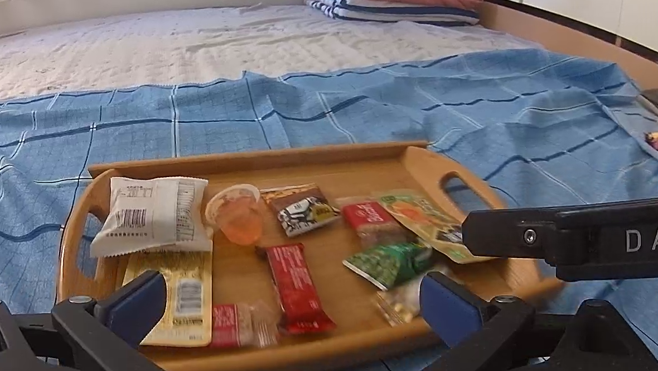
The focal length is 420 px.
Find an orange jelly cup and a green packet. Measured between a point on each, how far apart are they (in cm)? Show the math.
Orange jelly cup: at (237, 216), depth ≈ 32.3 cm
Green packet: at (391, 264), depth ≈ 28.7 cm
Gap in the image plane ≈ 11.7 cm
Depth gap = 32.3 - 28.7 = 3.6 cm
Total distance = sqrt(gap in the image plane^2 + depth gap^2) = sqrt(11.7^2 + 3.6^2) = 12.2 cm
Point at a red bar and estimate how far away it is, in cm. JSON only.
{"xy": [299, 289], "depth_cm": 27.0}
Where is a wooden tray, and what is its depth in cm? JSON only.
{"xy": [421, 166], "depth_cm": 43.8}
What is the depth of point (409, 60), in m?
0.90
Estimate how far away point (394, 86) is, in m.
0.66
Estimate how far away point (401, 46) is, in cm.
100.1
